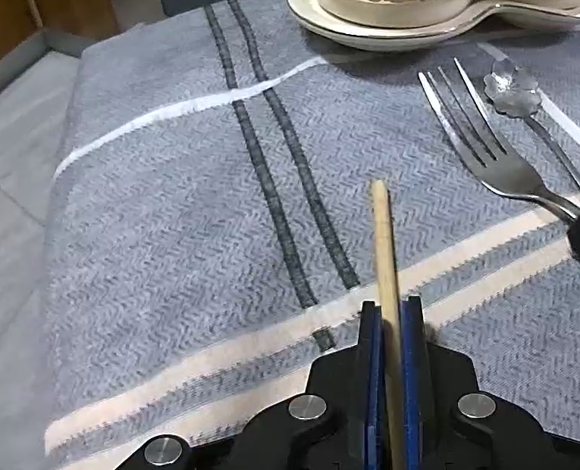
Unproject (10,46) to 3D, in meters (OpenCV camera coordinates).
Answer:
(-0.895, -0.538, 1.168)

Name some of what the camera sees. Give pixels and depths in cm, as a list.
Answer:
- wooden chopstick (386, 247): 14.5 cm
- grey striped cloth (181, 187): 17.2 cm

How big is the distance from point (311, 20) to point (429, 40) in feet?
0.177

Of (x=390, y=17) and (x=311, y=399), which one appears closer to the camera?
(x=311, y=399)

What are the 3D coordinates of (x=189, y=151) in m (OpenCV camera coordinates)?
(-0.041, -0.032, 0.183)

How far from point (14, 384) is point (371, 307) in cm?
78.5

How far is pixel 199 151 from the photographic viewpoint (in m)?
0.182

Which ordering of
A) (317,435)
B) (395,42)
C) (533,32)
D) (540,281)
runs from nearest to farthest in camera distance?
(317,435) → (540,281) → (395,42) → (533,32)

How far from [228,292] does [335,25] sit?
12.5 cm

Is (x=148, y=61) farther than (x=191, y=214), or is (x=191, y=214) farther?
(x=148, y=61)

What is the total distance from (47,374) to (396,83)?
18.1 cm

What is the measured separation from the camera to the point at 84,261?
15.8 centimetres

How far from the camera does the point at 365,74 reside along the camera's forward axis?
201 millimetres

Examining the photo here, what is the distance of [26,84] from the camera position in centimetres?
121.5

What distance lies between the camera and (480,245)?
14.2cm

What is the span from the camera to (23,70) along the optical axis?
1.252 m

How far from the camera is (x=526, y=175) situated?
0.508 feet

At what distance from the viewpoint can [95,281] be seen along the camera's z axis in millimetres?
152
